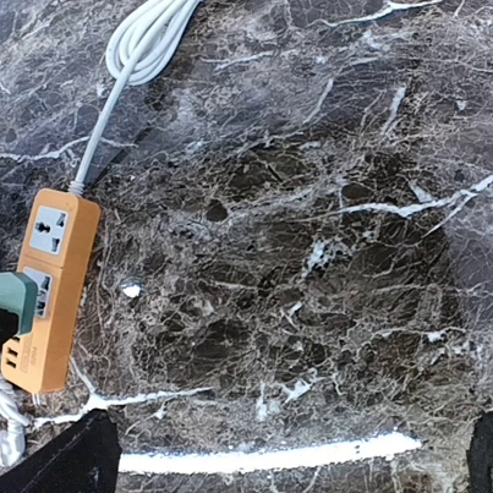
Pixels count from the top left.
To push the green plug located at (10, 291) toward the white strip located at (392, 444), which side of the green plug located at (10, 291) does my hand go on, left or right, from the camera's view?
Left
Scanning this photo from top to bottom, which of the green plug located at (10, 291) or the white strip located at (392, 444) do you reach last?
The white strip
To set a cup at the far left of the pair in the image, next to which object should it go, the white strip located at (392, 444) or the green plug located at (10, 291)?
The green plug
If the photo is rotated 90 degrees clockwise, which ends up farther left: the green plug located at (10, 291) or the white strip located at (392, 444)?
The white strip
